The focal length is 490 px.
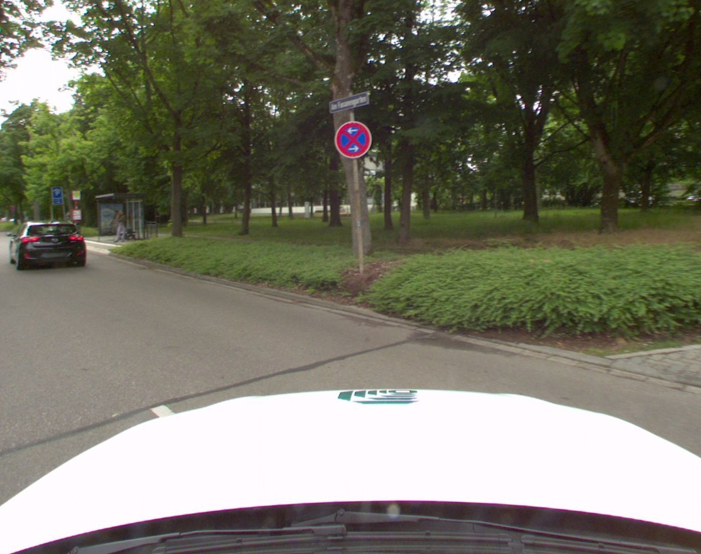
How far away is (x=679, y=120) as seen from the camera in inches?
527

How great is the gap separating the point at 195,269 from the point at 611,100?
41.5 ft

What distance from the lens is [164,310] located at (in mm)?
8231

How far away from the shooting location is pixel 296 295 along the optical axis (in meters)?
8.91

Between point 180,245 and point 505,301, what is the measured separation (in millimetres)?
12324

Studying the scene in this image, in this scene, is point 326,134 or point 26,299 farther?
point 326,134

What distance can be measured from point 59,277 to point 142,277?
95.7 inches

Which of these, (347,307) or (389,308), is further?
(347,307)

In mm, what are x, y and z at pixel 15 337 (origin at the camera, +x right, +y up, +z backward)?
(-4364, -740, -6735)

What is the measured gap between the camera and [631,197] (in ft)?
129

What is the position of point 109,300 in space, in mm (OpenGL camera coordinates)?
(-4488, -386, -9464)

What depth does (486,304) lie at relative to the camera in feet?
19.5

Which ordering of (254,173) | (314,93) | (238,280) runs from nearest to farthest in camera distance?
(314,93), (238,280), (254,173)

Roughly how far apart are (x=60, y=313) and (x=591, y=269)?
315 inches

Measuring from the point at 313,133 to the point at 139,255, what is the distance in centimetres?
734

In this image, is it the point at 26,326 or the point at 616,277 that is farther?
the point at 26,326

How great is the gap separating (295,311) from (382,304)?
1447 millimetres

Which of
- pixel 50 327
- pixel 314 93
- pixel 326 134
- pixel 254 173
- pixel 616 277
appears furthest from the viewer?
pixel 254 173

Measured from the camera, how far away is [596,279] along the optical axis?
5640 millimetres

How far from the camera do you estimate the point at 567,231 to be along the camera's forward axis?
51.9ft

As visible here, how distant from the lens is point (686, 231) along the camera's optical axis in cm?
1372

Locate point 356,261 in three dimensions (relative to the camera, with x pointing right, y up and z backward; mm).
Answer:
(126, 296, -8990)

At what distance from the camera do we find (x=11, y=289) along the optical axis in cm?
1139
